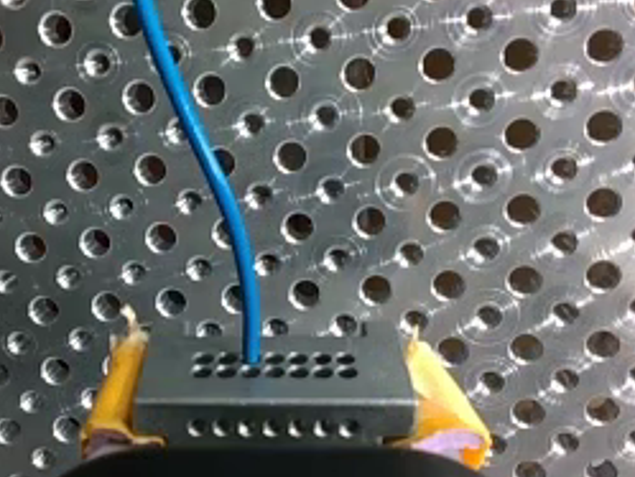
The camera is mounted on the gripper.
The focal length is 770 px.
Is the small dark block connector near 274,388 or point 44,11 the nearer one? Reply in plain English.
Between the small dark block connector near 274,388 and point 44,11, the one closer to the camera is the small dark block connector near 274,388.
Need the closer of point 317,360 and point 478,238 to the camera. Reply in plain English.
Between point 317,360 and point 478,238, the lens is nearest to point 317,360.
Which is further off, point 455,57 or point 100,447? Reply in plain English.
Between point 100,447 and point 455,57, the one that lies farther from the camera is point 455,57.
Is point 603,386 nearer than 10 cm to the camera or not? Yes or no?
no
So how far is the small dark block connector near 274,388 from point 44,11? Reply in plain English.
Measured in 3D, the distance from the small dark block connector near 274,388 to point 44,11 is 14.0 cm.
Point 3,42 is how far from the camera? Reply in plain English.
Point 3,42 lies at roughly 20.7 cm from the camera.
